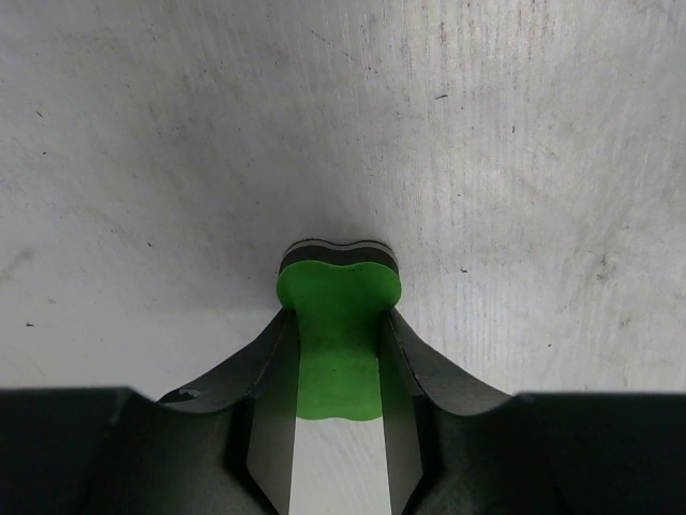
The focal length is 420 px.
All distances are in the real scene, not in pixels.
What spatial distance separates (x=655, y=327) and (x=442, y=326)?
0.084m

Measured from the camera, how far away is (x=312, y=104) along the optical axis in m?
0.117

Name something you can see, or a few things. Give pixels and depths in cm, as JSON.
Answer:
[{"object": "small green bone-shaped eraser", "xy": [340, 323], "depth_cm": 13.7}]

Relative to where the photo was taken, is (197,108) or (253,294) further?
(253,294)

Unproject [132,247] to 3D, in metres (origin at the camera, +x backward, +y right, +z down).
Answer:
(-0.141, -0.072, -0.006)

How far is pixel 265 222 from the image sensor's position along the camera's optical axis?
136mm

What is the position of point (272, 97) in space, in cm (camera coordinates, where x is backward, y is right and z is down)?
(-11.5, -2.0, -4.6)

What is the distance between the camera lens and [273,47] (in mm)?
109

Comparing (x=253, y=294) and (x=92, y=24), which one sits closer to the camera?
(x=92, y=24)

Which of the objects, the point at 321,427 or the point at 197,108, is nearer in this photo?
the point at 197,108

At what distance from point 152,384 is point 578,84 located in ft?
0.616

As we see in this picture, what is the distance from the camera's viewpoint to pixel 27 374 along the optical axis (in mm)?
174

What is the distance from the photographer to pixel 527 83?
0.374 ft

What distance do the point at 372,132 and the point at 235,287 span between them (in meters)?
0.072

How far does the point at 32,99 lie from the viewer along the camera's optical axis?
4.53 inches

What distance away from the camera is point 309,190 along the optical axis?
5.14 inches

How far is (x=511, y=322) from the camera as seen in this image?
0.524ft

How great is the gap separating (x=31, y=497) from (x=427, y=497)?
0.054 metres
